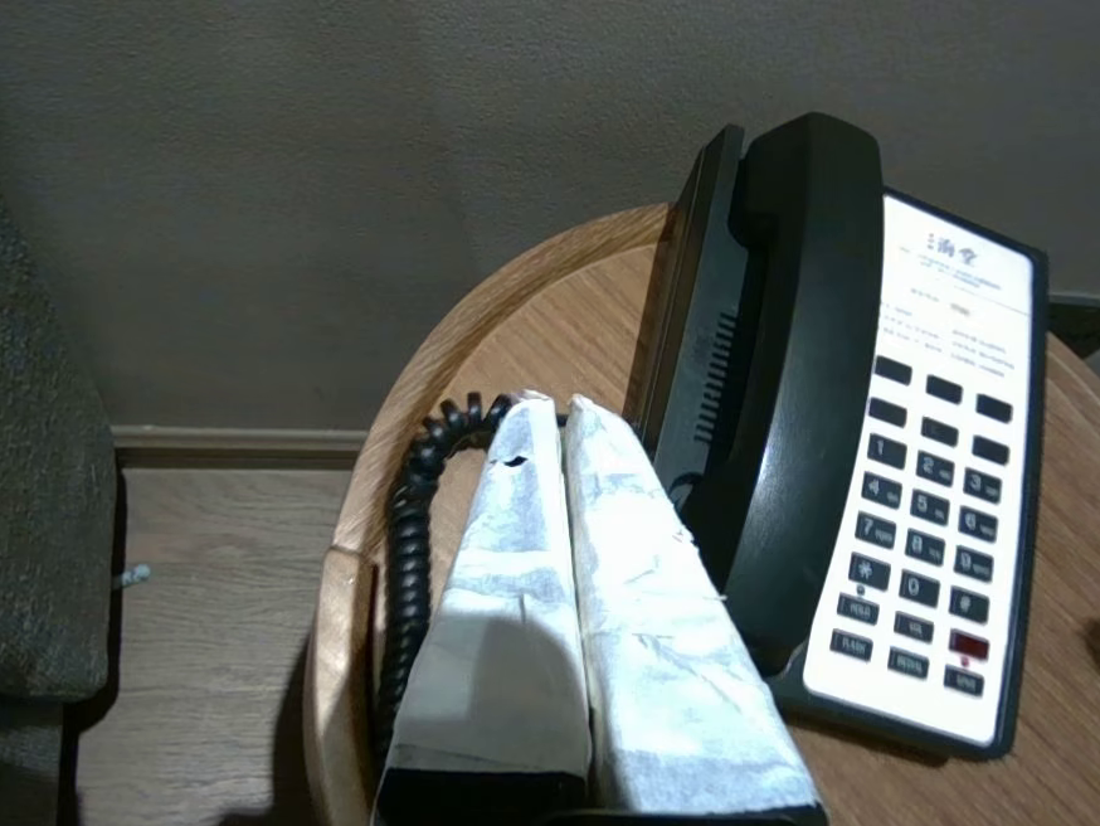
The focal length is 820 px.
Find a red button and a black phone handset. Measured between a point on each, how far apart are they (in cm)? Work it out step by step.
Red button: pixel (964, 644), depth ≈ 28.4 cm
Black phone handset: pixel (774, 249), depth ≈ 27.9 cm
Gap in the image plane ≈ 15.2 cm
Depth gap = 28.4 − 27.9 = 0.5 cm
Straight-line distance = √(gap in the image plane² + depth gap²) = √(15.2² + 0.5²) = 15.2 cm
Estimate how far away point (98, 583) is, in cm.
66.2
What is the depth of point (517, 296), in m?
0.350
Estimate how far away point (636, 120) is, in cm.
44.3
